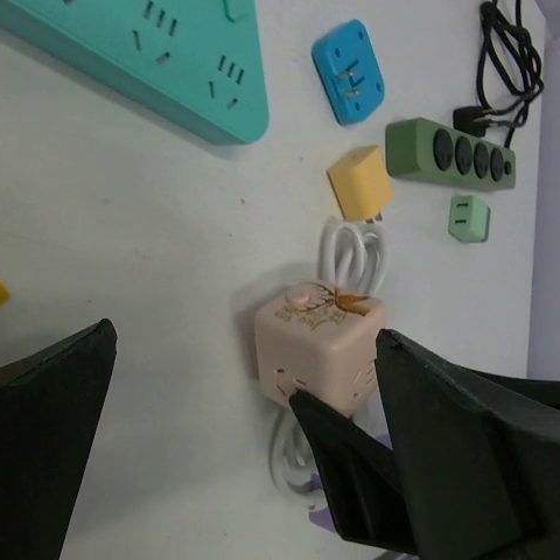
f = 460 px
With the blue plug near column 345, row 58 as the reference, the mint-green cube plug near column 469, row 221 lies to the right in the picture.
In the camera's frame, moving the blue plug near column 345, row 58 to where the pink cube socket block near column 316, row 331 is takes 32mm left, 184mm down and 94mm back.
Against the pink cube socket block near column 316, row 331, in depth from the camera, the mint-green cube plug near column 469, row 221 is farther.
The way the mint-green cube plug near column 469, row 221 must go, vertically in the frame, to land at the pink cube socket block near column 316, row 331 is down.
